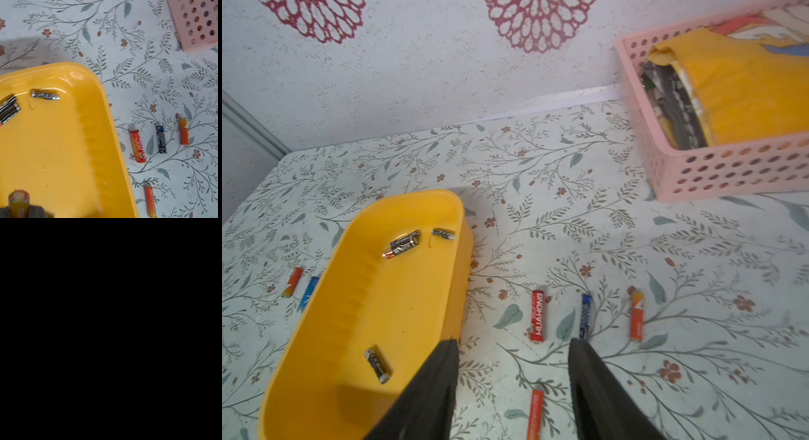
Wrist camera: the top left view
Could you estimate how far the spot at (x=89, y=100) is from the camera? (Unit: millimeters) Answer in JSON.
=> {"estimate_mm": 289}
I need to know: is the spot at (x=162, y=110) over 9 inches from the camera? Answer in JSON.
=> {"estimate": true}
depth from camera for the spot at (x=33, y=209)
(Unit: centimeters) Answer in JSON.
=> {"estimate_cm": 8.2}
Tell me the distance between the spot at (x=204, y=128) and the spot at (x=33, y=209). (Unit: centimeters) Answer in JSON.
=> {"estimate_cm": 38.7}
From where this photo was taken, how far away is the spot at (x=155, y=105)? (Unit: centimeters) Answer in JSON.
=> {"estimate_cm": 38.2}
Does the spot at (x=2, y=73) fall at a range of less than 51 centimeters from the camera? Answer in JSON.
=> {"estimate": true}
